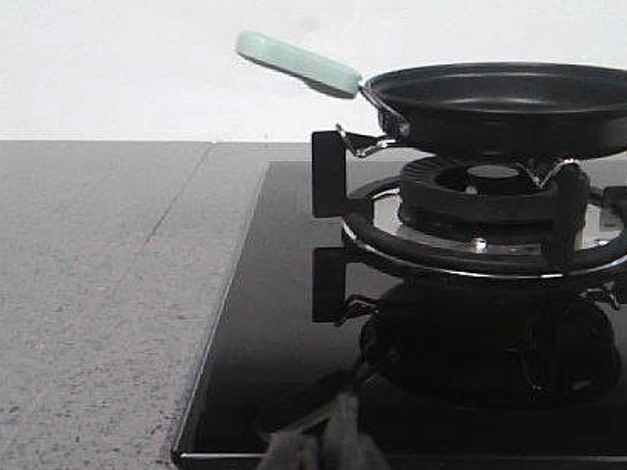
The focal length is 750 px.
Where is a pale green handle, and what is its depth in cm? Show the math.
Location: (334, 77)
Endpoints: (238, 42), (359, 87)
Size in the image = sqrt((359 - 238)^2 + (87 - 42)^2) = 129 px
Real size: about 6.3 cm
Distance from the camera = focal length * real size / size in the image = 750 * 6.3 / 129 = 36.6 cm
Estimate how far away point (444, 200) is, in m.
0.41
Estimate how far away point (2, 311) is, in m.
0.37
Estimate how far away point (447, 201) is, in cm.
41.4
